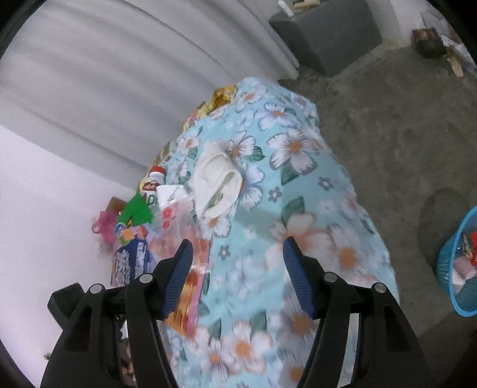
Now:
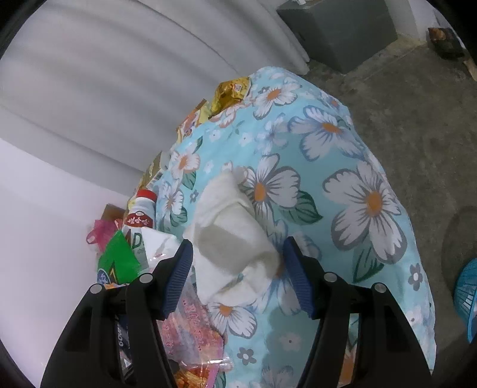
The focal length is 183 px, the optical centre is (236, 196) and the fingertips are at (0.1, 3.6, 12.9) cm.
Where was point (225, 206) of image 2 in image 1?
[214, 157]
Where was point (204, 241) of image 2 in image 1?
[201, 175]
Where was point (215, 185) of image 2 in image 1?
[209, 148]
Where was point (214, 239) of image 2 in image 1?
[207, 173]
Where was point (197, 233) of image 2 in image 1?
[197, 175]
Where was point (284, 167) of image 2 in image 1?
[248, 136]
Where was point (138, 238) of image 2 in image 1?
[152, 198]
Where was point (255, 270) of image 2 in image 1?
[230, 189]
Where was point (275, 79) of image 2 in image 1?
[252, 86]
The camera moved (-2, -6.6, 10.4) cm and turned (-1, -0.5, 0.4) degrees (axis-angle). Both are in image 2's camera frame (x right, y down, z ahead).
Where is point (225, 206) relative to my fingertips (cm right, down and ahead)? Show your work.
Match in image 1: (214, 157)
Lens distortion: small
Corrected for the turn = (214, 157) rotated by (1, 0.5, -0.4) degrees = (215, 154)
Shift in y = 154 - 206 = -52 px
Pixels from centre = 154 - 196 = -42 px
Depth = (focal length × move down - pixels from centre × move ahead) / shift = (183 × (-6.6) - (-42) × 10.4) / (-52) = (-1207.8 - (-436.8)) / (-52) = -771 / (-52) = 14.8 cm
Right of the camera = (x - centre x) × depth / focal length = (225 - 236) × 14.8 / 183 = -0.9 cm
Down from the camera = (y - centre y) × depth / focal length = (206 - 196) × 14.8 / 183 = 0.8 cm
Offset = (right, down, depth) - fingertips = (-0.9, 0.8, 14.8) - (0.1, 3.6, 12.9) = (-1.0, -2.8, 1.9) cm
Between the fingers? no
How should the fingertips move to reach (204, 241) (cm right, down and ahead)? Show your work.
Match in image 1: (201, 175)
Lens distortion: small
Corrected for the turn = (201, 175) rotated by (1, 0.5, -0.4) degrees = (202, 172)
Shift in y = 172 - 241 = -69 px
Pixels from centre = 172 - 196 = -24 px
Depth = (focal length × move down - pixels from centre × move ahead) / shift = (183 × (-6.6) - (-24) × 10.4) / (-69) = (-1207.8 - (-249.6)) / (-69) = -958.2 / (-69) = 13.9 cm
Right of the camera = (x - centre x) × depth / focal length = (204 - 236) × 13.9 / 183 = -2.4 cm
Down from the camera = (y - centre y) × depth / focal length = (241 - 196) × 13.9 / 183 = 3.4 cm
Offset = (right, down, depth) - fingertips = (-2.4, 3.4, 13.9) - (0.1, 3.6, 12.9) = (-2.5, -0.2, 1.0) cm
Between the fingers? maybe
